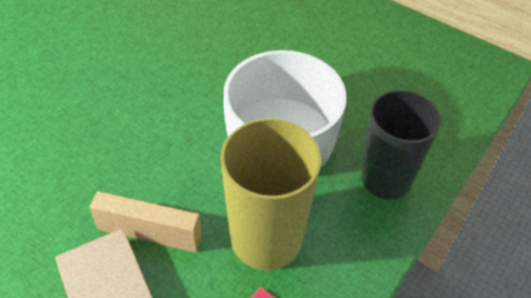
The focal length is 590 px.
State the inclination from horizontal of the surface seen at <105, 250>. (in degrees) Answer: 0°
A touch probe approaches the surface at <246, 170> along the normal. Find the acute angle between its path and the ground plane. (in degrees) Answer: 2°
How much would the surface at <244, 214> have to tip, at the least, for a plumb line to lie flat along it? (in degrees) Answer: 3°
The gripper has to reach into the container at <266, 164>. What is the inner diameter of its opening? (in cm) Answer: 10 cm
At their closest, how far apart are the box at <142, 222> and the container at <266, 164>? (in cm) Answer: 4 cm
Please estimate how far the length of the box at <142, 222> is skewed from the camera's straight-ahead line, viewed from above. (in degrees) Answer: 79°
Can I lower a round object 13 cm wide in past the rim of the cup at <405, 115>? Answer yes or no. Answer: no
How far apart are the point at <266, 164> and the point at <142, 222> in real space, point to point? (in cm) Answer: 17 cm
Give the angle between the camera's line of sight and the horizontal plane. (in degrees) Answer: 53°
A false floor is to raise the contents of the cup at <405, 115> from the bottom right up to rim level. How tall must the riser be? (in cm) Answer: 14 cm
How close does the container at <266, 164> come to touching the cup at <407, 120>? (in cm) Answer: 10 cm
